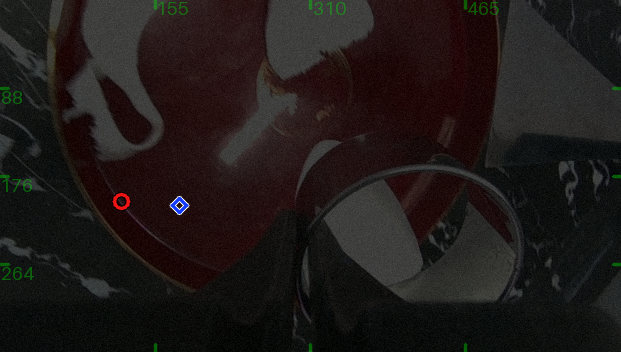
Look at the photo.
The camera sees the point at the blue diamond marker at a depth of 28.0 centimeters.
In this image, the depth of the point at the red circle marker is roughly 26.4 centimeters.
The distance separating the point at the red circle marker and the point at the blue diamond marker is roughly 3.5 centimeters.
